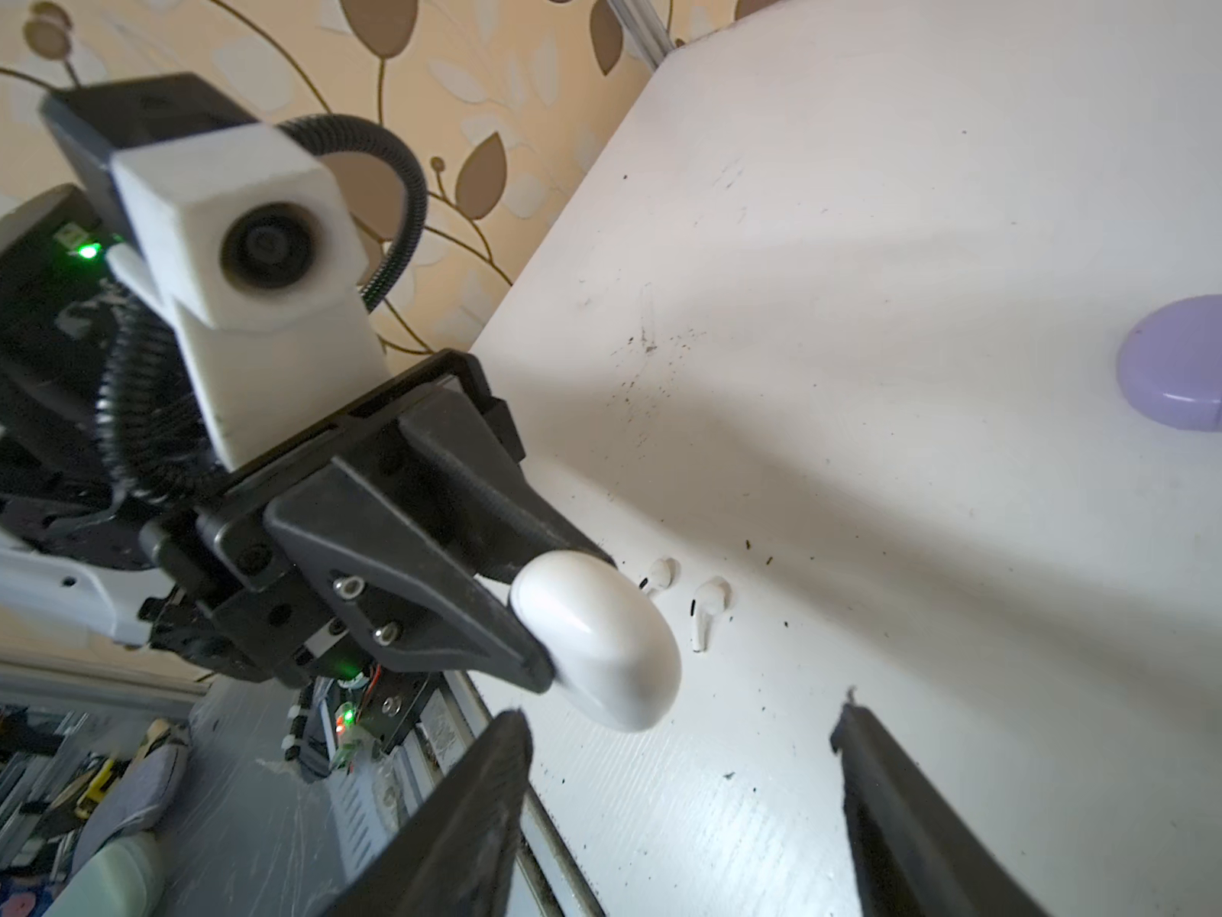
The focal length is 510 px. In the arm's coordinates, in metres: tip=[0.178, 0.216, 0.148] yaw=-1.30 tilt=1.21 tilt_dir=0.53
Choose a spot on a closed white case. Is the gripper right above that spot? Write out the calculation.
Closed white case: pixel (600, 639)
Where the gripper would land: (893, 803)
Offset right in the picture ≈ -0.018 m
Offset up in the picture ≈ 0.020 m
Picture right, in the arm's axes = (cos(yaw), sin(yaw)) = (cos(-1.30), sin(-1.30)) = (0.267, -0.964)
Picture up, in the arm's axes = (-sin(yaw), cos(yaw)) = (0.964, 0.267)
Move = offset right × picture right + offset up × picture up = -0.018 × (0.267, -0.964) + 0.020 × (0.964, 0.267) = (0.014, 0.023) m
Goal = tip + move = (0.178, 0.216) + (0.014, 0.023) = (0.192, 0.239) m
Distance to move = √(0.014² + 0.023²) = 0.027 m
Lined up (within 0.02 m)? 0.027 ≥ 0.02, so no
